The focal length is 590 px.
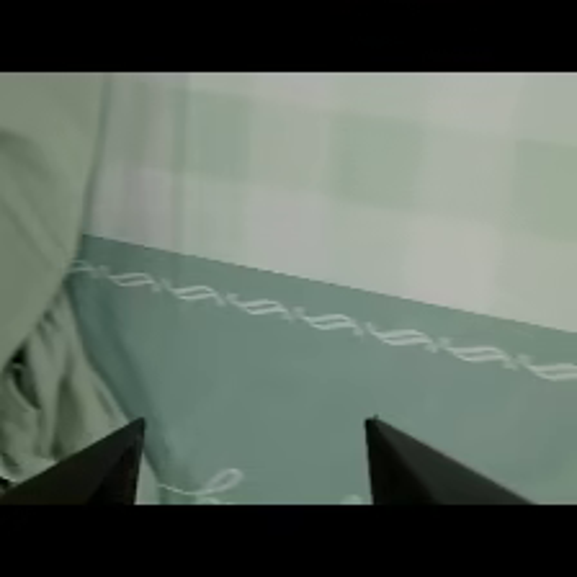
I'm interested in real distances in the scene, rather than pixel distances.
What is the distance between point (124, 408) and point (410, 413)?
6.39 inches

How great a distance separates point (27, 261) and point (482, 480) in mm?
263

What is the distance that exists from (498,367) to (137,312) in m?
0.19

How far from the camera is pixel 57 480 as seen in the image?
0.14 m

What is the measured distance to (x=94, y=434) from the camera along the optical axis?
0.34 metres

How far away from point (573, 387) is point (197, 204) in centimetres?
21.0

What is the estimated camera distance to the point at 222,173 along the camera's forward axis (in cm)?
30.9

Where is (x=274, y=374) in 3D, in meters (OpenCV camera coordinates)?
(0.013, 0.030, 0.322)

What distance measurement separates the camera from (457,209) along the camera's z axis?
0.944 ft

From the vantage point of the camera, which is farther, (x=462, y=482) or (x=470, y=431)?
(x=470, y=431)

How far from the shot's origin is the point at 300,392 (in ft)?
1.05

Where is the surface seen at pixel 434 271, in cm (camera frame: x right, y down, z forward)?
(9.2, -2.4, 29.5)

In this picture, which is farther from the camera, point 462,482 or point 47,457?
point 47,457

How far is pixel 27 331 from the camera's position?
0.33m

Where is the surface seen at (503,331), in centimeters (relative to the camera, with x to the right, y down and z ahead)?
(12.5, 0.5, 29.2)

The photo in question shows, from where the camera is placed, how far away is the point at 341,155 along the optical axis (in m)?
0.29

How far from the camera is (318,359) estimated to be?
12.41 inches

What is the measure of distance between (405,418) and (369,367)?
33 mm

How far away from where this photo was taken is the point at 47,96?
31.3 centimetres

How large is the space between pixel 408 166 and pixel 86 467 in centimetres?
21.5

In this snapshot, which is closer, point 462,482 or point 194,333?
point 462,482
